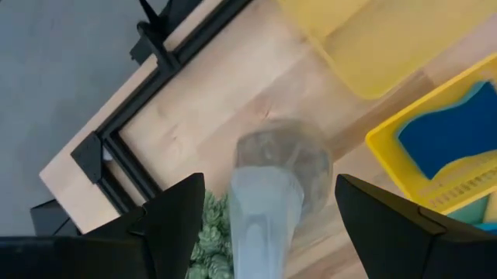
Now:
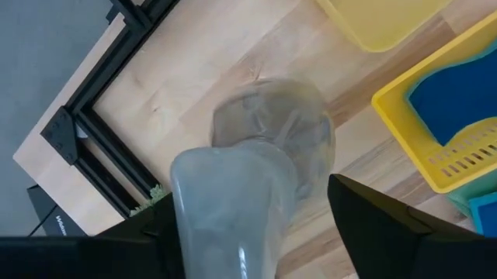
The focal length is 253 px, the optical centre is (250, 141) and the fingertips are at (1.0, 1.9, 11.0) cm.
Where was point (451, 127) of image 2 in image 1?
[436, 163]
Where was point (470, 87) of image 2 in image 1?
[450, 129]
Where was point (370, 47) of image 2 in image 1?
[363, 94]
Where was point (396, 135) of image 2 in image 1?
[387, 169]
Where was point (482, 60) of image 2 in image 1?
[460, 108]
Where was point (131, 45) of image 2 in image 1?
[159, 82]
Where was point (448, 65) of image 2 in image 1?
[430, 111]
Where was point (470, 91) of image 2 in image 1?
[451, 133]
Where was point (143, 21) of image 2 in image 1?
[173, 63]
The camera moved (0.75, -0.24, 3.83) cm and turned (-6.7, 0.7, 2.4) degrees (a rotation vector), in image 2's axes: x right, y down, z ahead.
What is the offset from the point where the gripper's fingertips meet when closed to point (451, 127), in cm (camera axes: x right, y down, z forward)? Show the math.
Same point in image 1: (436, 163)
Lens distortion: small
Corrected for the turn = (436, 163) rotated by (6.7, -0.7, -2.4) degrees = (431, 126)
Shift in x = 431 - 451 = -20 px
Pixels from centre = 431 - 250 = 181 px
Depth = (focal length · move right - pixels from centre · move ahead) / shift = (253 · 0.75 - 181 · 3.83) / (-20) = (189.75 - 693.23) / (-20) = -503.48 / (-20) = 25.2 cm
Right of the camera ≈ 20.4 cm
Down from the camera ≈ -1.5 cm
From the fingertips = (right, down, depth) - fingertips = (20.4, -1.5, 25.2) - (1.0, 1.9, 11.0) = (19.4, -3.4, 14.2) cm
Would closing now pinch that exact spot? no
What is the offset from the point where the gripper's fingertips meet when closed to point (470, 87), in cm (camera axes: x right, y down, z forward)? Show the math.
Same point in image 1: (450, 129)
Lens distortion: small
Corrected for the turn = (450, 129) rotated by (6.7, -0.7, -2.4) degrees = (447, 91)
Shift in x = 447 - 470 = -23 px
Pixels from centre = 447 - 250 = 197 px
Depth = (focal length · move right - pixels from centre · move ahead) / shift = (253 · 0.75 - 197 · 3.83) / (-23) = (189.75 - 754.51) / (-23) = -564.76 / (-23) = 24.6 cm
Right of the camera ≈ 21.8 cm
Down from the camera ≈ -5.4 cm
From the fingertips = (right, down, depth) - fingertips = (21.8, -5.4, 24.6) - (1.0, 1.9, 11.0) = (20.8, -7.3, 13.6) cm
Would closing now pinch that exact spot? no
